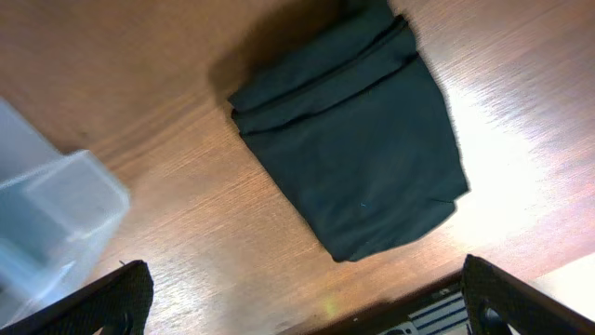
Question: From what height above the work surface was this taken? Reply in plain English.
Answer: The camera is 27.9 centimeters above the work surface.

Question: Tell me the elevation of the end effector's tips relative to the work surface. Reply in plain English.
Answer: The tool tip's height over the work surface is 20.6 centimeters.

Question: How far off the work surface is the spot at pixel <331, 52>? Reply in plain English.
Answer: Measured up from the work surface, the spot at pixel <331, 52> is at 2.5 centimeters.

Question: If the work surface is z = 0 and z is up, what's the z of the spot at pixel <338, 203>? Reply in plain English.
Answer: The spot at pixel <338, 203> is 1.7 centimeters above the work surface.

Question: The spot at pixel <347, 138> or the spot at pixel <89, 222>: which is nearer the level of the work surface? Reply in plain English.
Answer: Of the spot at pixel <347, 138> and the spot at pixel <89, 222>, the spot at pixel <89, 222> is lower.

